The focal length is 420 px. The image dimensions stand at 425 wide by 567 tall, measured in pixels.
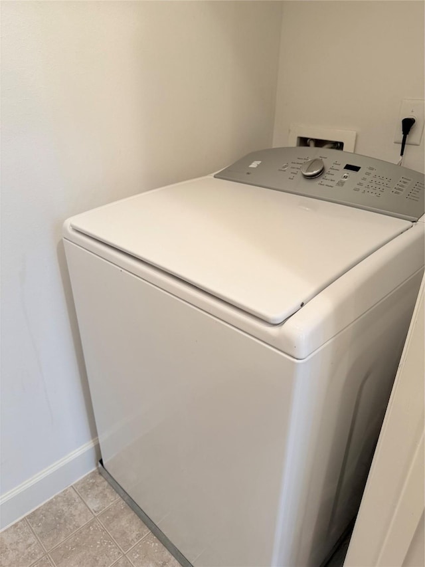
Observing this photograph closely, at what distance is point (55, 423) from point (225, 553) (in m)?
0.57

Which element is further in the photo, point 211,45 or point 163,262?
point 211,45

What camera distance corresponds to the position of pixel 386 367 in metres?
0.85

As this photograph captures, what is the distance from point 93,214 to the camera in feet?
2.99

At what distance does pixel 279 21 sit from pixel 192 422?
3.76 feet

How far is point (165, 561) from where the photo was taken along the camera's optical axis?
1083 millimetres

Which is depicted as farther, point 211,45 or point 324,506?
point 211,45

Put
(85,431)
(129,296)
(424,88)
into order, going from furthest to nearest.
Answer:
1. (85,431)
2. (424,88)
3. (129,296)

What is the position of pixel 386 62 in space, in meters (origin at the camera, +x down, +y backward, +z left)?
(-0.56, -1.05, -0.44)

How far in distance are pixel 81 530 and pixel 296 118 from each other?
4.41ft

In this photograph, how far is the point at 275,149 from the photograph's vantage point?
1138mm

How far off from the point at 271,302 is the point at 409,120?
0.74m

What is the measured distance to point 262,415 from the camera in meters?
0.65

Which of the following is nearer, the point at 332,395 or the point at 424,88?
the point at 332,395

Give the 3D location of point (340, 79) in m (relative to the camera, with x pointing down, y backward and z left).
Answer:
(-0.56, -1.15, -0.35)

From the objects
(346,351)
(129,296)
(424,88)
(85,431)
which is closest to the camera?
(346,351)

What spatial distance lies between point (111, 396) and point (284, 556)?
514 mm

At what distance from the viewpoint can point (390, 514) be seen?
58 centimetres

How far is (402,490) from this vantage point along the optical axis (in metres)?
0.55

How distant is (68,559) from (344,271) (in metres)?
1.03

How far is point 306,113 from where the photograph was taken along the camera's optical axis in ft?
4.13

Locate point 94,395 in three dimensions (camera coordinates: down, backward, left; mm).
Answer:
(298, -1112, 313)

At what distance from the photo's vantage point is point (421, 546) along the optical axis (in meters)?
0.54
